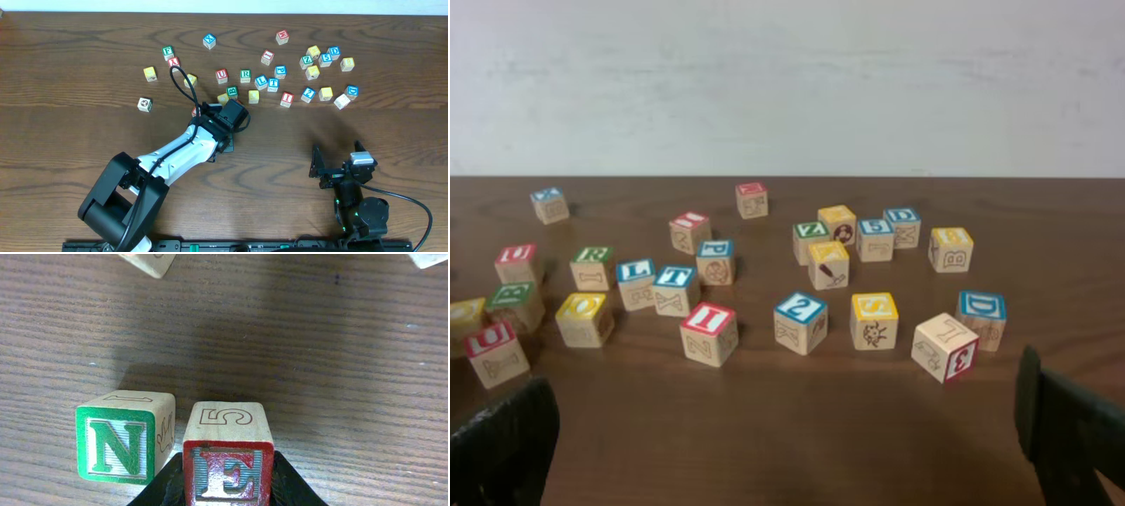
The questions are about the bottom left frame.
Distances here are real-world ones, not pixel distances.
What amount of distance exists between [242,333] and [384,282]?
0.064m

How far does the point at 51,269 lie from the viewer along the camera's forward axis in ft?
0.350

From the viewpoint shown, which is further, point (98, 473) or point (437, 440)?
point (437, 440)

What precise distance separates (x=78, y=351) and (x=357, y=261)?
0.131 meters

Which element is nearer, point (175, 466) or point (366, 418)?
point (175, 466)

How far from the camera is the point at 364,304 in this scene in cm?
10.3

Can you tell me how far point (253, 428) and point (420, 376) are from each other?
8.4 cm

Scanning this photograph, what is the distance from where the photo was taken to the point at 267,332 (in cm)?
10.7

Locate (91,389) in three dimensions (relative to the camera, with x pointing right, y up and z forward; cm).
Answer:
(-6.4, -0.4, 11.4)

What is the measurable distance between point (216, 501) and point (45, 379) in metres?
0.101

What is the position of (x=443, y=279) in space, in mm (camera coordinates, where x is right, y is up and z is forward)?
(92, 42, 100)

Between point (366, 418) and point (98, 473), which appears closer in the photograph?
point (98, 473)

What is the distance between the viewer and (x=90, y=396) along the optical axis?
11.5 cm

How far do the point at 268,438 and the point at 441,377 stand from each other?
90 millimetres

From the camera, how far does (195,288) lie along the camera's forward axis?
0.345ft

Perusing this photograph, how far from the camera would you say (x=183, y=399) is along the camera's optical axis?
4.45 inches

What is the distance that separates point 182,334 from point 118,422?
0.047 m

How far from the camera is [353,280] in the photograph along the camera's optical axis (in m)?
0.102

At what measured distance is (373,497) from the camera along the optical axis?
0.116 m

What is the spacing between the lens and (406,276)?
100mm

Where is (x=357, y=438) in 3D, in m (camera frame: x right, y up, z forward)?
(0.063, -0.028, 0.112)
